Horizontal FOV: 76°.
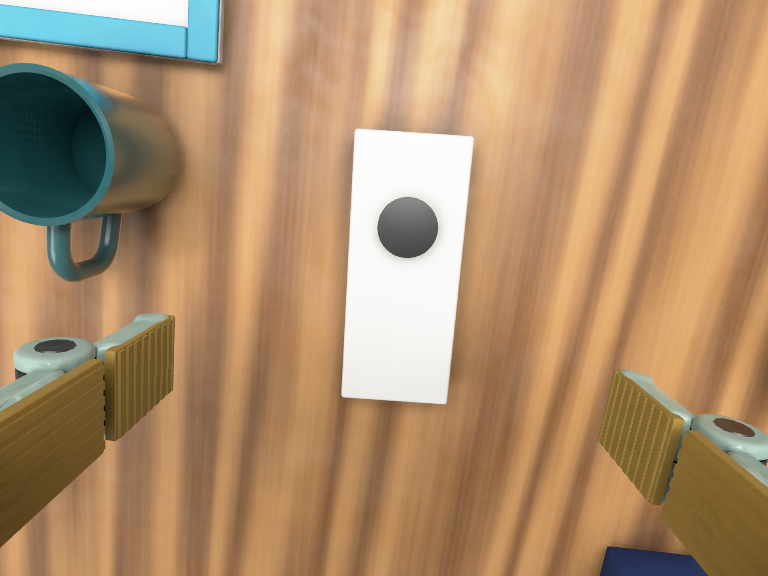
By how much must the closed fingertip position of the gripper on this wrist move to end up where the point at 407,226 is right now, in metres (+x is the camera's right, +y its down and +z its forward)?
(0.011, -0.073, 0.088)

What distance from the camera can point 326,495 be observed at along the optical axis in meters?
0.375

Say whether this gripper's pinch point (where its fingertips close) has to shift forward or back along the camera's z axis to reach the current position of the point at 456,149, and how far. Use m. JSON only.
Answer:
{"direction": "forward", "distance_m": 0.086}

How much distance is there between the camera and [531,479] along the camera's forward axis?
369 mm

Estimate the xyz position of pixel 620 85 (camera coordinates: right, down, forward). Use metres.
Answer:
(0.147, -0.126, 0.306)

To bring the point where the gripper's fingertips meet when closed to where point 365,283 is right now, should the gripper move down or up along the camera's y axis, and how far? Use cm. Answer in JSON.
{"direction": "up", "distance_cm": 4.0}

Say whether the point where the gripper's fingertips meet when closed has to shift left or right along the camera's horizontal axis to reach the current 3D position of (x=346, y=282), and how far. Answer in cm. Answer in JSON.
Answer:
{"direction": "left", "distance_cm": 2.8}

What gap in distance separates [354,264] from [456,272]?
2.48 inches

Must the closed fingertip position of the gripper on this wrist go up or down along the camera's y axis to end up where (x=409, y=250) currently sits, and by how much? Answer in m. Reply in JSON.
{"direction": "up", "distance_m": 0.059}

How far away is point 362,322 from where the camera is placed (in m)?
0.312

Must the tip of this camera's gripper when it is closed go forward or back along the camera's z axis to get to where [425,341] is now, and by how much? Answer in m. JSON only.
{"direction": "forward", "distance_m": 0.112}

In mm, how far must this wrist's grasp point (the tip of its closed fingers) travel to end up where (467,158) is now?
149

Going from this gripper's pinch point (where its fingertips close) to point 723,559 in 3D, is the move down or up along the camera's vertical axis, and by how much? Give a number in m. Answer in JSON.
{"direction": "down", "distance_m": 0.035}

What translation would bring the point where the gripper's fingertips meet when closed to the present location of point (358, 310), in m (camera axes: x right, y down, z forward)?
(-0.019, -0.023, 0.108)

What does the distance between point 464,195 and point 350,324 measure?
4.18 inches

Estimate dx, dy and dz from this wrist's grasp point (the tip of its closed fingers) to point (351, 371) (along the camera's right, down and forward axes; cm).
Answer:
(-2.4, 1.7, 11.8)

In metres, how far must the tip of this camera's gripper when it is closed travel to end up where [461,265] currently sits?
0.150

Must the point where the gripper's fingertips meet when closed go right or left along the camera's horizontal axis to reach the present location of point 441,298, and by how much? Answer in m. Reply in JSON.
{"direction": "right", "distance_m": 0.033}

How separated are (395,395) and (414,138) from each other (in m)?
0.162

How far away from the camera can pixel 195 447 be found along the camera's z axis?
14.47 inches
